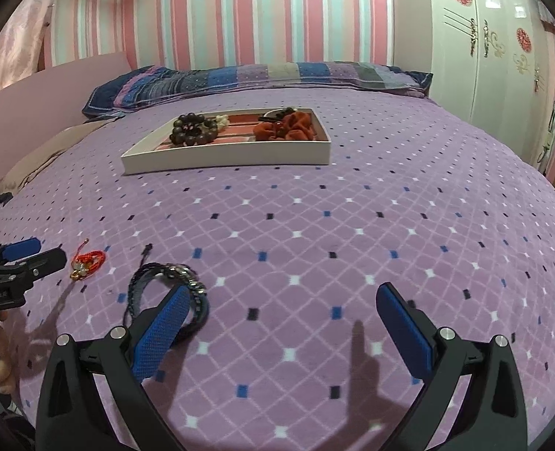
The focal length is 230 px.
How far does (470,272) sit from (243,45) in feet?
6.273

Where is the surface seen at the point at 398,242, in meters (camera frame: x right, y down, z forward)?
(0.103, 0.015, 0.176)

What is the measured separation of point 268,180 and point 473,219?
24.9cm

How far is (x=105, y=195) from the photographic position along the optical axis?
27.1 cm

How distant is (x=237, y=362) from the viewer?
4.56 inches

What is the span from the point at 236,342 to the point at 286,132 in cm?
30.4

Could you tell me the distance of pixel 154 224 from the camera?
209 mm

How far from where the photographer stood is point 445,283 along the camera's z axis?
0.135 m

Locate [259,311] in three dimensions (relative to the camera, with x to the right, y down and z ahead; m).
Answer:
(-0.011, 0.055, 0.138)

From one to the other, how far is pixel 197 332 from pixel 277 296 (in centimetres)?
5.8

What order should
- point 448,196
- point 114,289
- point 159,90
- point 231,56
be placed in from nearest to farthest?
point 114,289
point 448,196
point 159,90
point 231,56

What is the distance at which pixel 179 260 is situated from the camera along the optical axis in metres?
0.172

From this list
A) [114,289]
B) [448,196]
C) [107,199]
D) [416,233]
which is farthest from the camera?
[107,199]

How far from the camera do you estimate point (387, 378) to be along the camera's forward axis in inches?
3.93

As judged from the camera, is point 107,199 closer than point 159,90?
Yes

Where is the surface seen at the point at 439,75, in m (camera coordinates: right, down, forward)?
(0.978, -0.902, 0.880)

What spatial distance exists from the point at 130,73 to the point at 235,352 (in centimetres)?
196.7

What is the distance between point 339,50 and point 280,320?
75.14 inches

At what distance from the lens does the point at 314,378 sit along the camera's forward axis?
4.22 inches

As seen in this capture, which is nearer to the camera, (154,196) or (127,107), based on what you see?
(154,196)

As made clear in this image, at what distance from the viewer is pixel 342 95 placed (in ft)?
2.637

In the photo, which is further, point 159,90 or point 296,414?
point 159,90

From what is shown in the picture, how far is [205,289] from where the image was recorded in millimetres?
152
